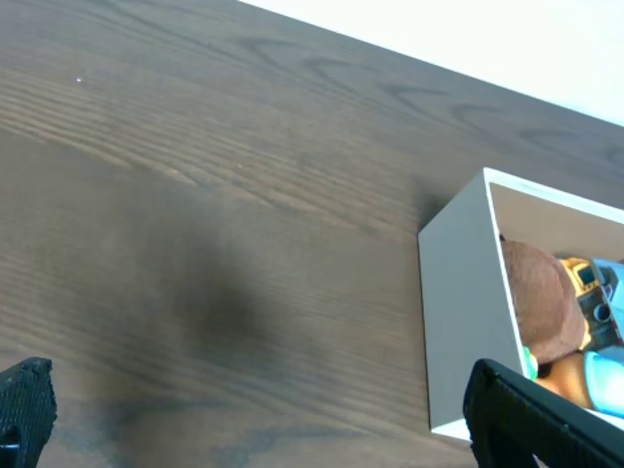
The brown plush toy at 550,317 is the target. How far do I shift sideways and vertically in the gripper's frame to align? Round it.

right by 8 inches / down by 5 inches

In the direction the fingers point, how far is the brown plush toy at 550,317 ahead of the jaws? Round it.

about 7 inches

